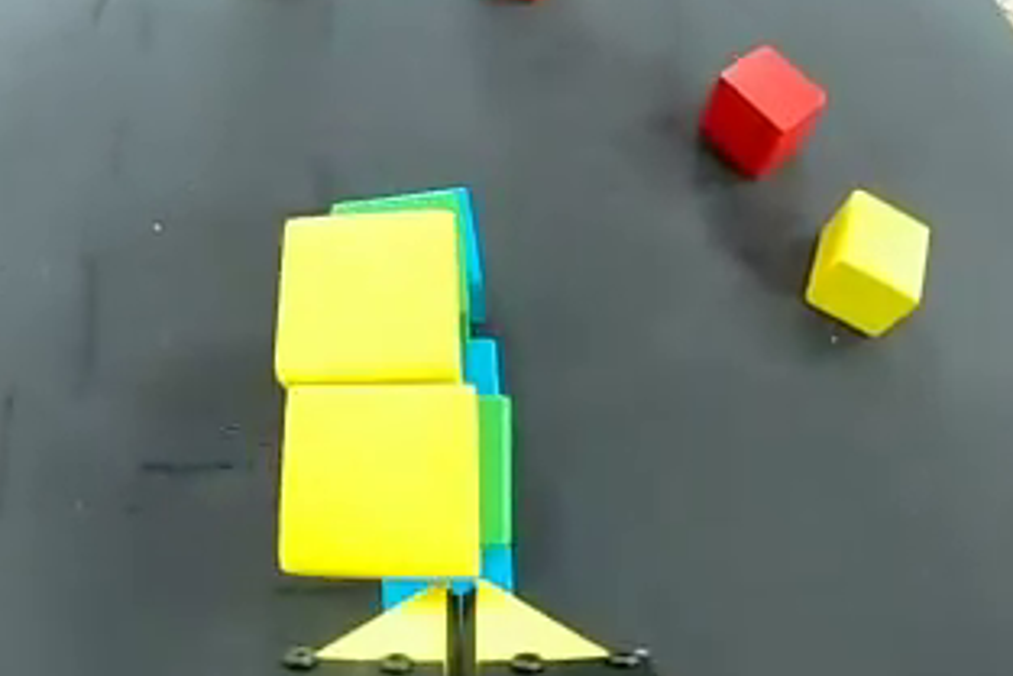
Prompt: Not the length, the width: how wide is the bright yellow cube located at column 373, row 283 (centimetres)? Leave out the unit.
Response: 3.1

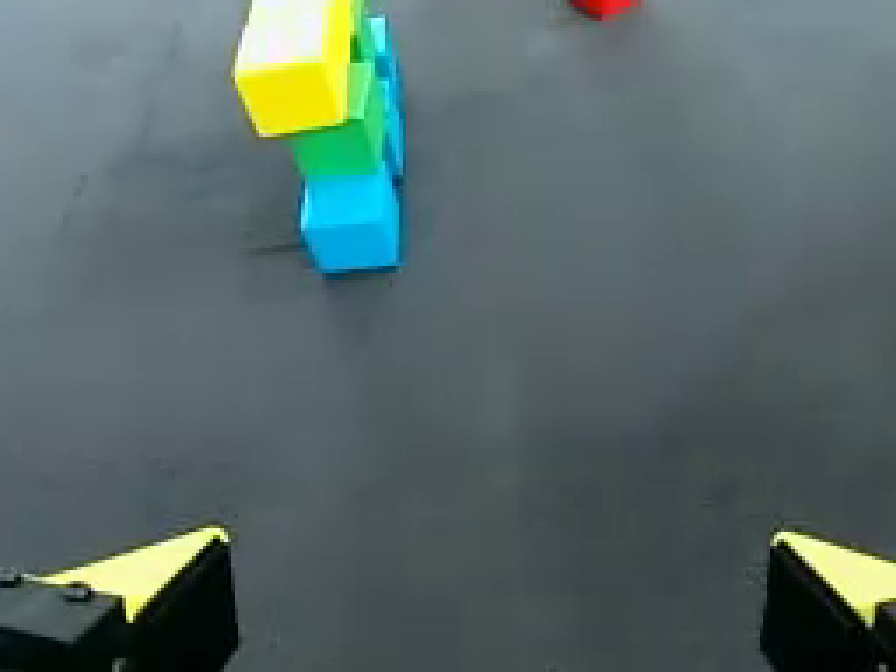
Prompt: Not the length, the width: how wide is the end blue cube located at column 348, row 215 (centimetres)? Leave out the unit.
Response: 3.6

